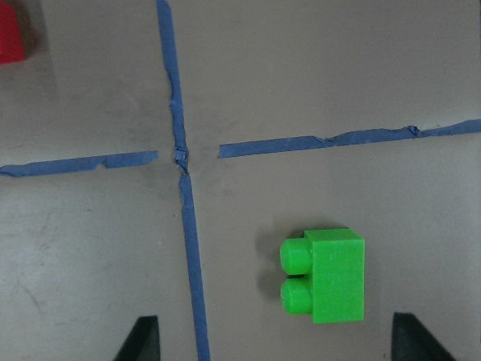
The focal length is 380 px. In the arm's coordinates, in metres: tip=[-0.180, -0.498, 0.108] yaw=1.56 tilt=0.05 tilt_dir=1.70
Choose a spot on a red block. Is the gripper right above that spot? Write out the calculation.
Red block: at (0, 38)
Where the gripper would land: (252, 241)
Gap right in the picture ≈ -0.161 m
Gap up in the picture ≈ 0.145 m
Picture right, in the arm's axes = (cos(yaw), sin(yaw)) = (cos(1.56), sin(1.56)) = (0.011, 1.000)
Picture up, in the arm's axes = (-sin(yaw), cos(yaw)) = (-1.000, 0.011)
Move = gap right × picture right + gap up × picture up = -0.161 × (0.011, 1.000) + 0.145 × (-1.000, 0.011) = (-0.147, -0.159) m
Goal = tip + move = (-0.180, -0.498) + (-0.147, -0.159) = (-0.327, -0.657) m
Length of the move = √((-0.147)² + (-0.159)²) = 0.217 m
Lined up (within 0.02 m)? 0.217 ≥ 0.02, so no
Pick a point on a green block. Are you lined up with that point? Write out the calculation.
Green block: at (328, 255)
Where the gripper would land: (252, 241)
Gap right in the picture ≈ 0.051 m
Gap up in the picture ≈ -0.003 m
Picture right, in the arm's axes = (cos(yaw), sin(yaw)) = (cos(1.56), sin(1.56)) = (0.011, 1.000)
Picture up, in the arm's axes = (-sin(yaw), cos(yaw)) = (-1.000, 0.011)
Move = gap right × picture right + gap up × picture up = 0.051 × (0.011, 1.000) + (-0.003) × (-1.000, 0.011) = (0.004, 0.051) m
Goal = tip + move = (-0.180, -0.498) + (0.004, 0.051) = (-0.176, -0.447) m
Length of the move = √(0.004² + 0.051²) = 0.051 m
Lined up (within 0.02 m)? 0.051 ≥ 0.02, so no
